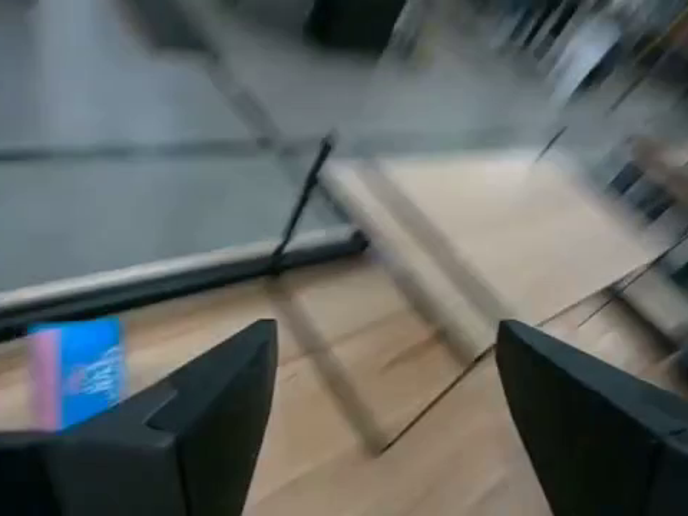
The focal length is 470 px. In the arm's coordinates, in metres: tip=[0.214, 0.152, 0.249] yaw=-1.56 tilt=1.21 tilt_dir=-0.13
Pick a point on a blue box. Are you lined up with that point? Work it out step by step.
Blue box: pixel (78, 371)
Where the gripper would land if it went straight down: below the picture
Offset right in the picture: about -0.098 m
Offset up in the picture: about 0.062 m
Picture right, in the arm's axes = (cos(yaw), sin(yaw)) = (cos(-1.56), sin(-1.56)) = (0.011, -1.000)
Picture up, in the arm's axes = (-sin(yaw), cos(yaw)) = (1.000, 0.011)
Move = offset right * picture right + offset up * picture up = -0.098 * (0.011, -1.000) + 0.062 * (1.000, 0.011) = (0.061, 0.099) m
New position = tip + move = (0.214, 0.152) + (0.061, 0.099) = (0.275, 0.251) m
Length of the move = sqrt(0.061^2 + 0.099^2) = 0.116 m
Lined up (within 0.02 m)? 0.116 >= 0.02, so no
